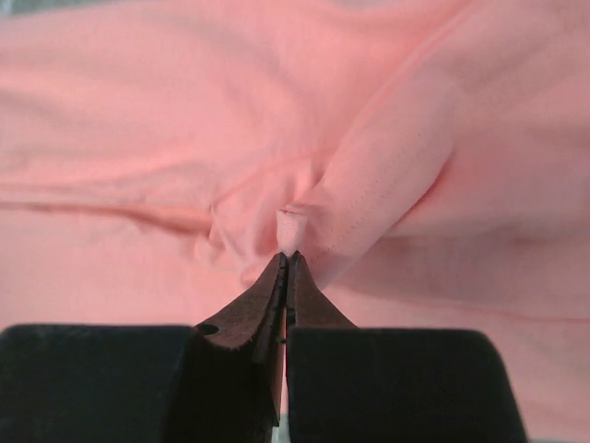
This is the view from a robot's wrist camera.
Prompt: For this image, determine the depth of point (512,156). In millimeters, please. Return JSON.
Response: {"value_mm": 166}

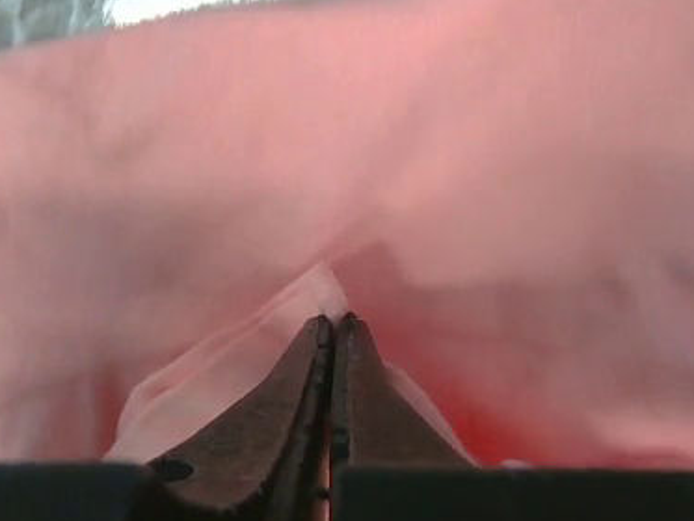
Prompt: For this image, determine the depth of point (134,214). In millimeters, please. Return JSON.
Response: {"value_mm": 180}

